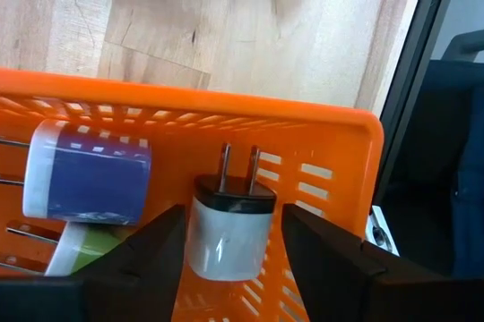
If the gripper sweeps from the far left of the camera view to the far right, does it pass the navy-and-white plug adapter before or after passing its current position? Before
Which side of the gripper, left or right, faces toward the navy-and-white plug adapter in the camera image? Left
